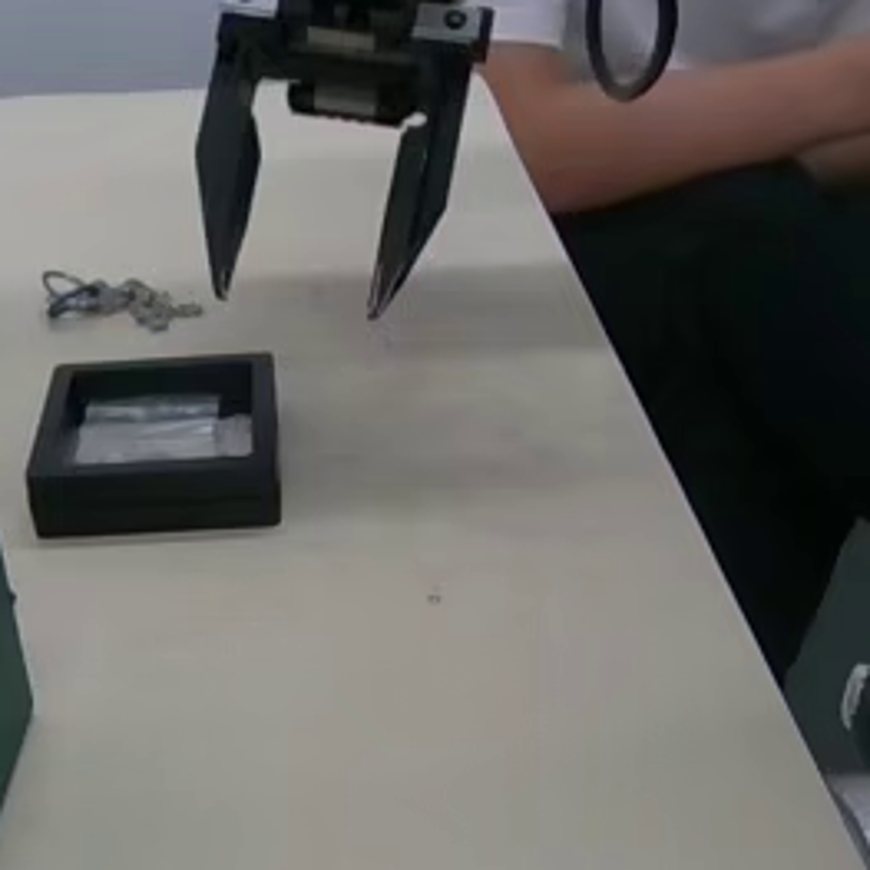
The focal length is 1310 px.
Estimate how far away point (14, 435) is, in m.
0.405
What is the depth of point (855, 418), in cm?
81.1
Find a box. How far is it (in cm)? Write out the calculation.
Position in the image: (150, 448)
Edge pixels: (32, 453), (277, 439)
Apparent span = √((277 - 32)² + (453 - 439)²) = 245 px
Actual span ≈ 6.8 cm
Depth = focal length · actual span / apparent span = 1310 · 6.8 / 245 = 36.4 cm
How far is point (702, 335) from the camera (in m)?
0.846
